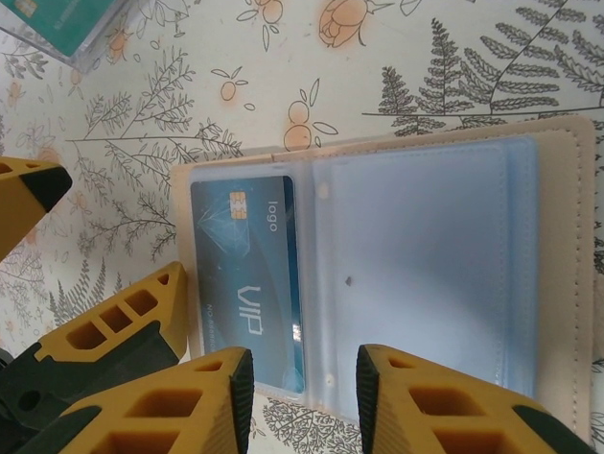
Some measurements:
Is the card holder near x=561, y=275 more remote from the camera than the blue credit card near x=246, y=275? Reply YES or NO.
NO
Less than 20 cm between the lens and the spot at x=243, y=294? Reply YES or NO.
YES
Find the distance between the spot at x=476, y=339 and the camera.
Somewhere near 11.3 cm.
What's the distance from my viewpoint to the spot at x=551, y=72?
The camera is 10.0 cm from the spot at x=551, y=72.
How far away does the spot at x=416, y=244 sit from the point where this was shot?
Roughly 12.0 cm.
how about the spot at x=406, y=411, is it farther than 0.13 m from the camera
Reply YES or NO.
NO
